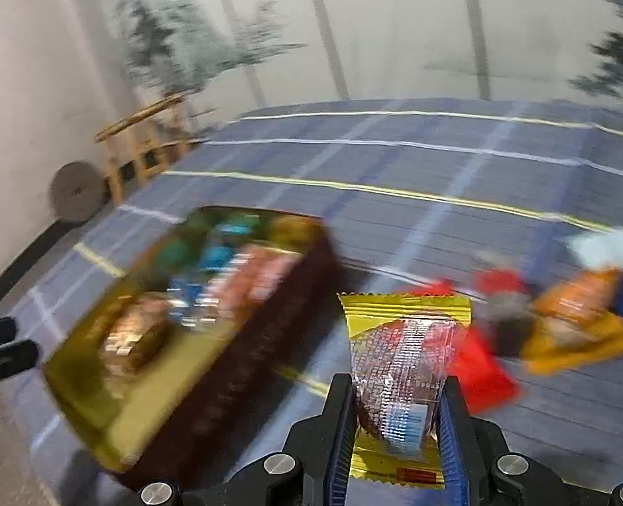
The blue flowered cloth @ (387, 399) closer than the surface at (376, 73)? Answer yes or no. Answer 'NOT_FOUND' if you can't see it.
NOT_FOUND

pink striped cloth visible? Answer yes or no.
no

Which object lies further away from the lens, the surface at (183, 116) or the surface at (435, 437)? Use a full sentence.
Of the surface at (183, 116) and the surface at (435, 437), the camera is farther from the surface at (183, 116).

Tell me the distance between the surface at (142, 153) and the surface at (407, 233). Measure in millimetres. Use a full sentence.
A string stretched from the surface at (142, 153) to the surface at (407, 233) would measure 1403 millimeters.

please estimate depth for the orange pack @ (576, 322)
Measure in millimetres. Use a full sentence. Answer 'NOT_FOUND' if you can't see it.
The distance from the camera to the orange pack @ (576, 322) comes out to 192 millimeters.

